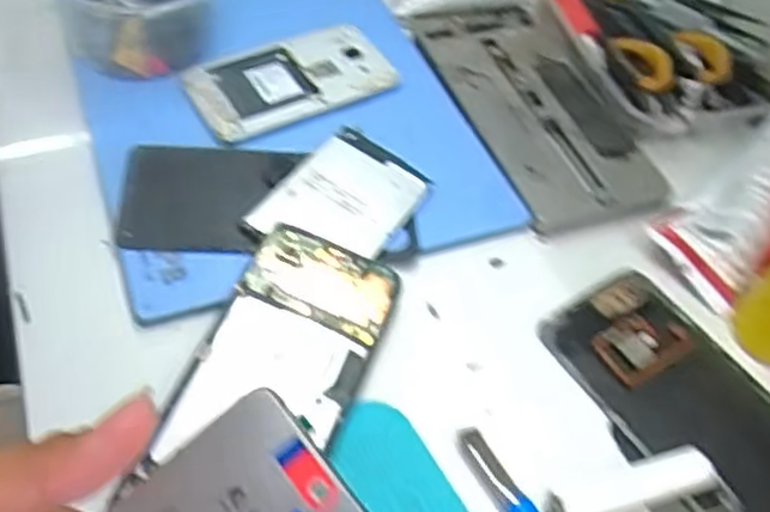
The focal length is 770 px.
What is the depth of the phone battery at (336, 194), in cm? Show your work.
Opposite edges: (359, 132), (259, 242)
Physical size: about 8.1 cm
Size in pixels = sqrt((359 - 259)^2 + (242 - 132)^2) = 149 px
Depth = focal length * physical size / size in pixels = 770 * 8.1 / 149 = 41.9 cm
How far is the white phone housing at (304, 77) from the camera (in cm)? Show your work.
Opposite edges: (196, 113), (380, 52)
Physical size: about 12.1 cm
Size in pixels = sqrt((380 - 196)^2 + (113 - 52)^2) = 194 px
Depth = focal length * physical size / size in pixels = 770 * 12.1 / 194 = 48.0 cm
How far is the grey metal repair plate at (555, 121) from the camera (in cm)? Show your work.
Opposite edges: (473, 7), (611, 221)
Physical size: about 16.0 cm
Size in pixels = sqrt((611 - 473)^2 + (221 - 7)^2) = 255 px
Depth = focal length * physical size / size in pixels = 770 * 16.0 / 255 = 48.3 cm
